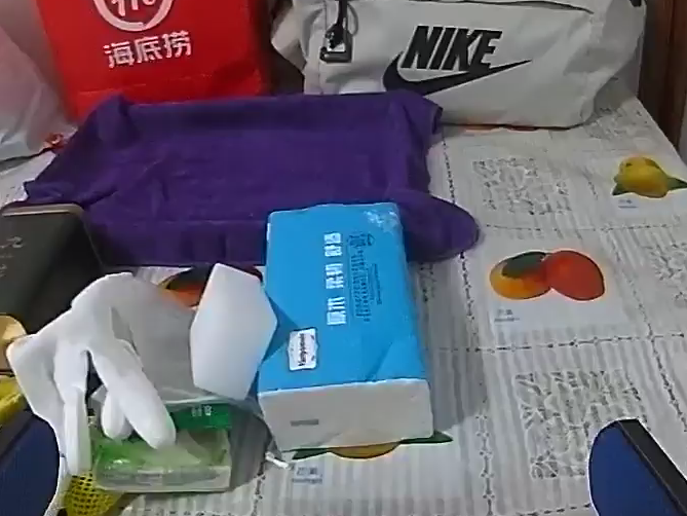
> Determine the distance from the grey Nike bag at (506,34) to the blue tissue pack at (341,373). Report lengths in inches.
15.3
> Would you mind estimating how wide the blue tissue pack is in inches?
3.0
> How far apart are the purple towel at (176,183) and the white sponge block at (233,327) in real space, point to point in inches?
10.9
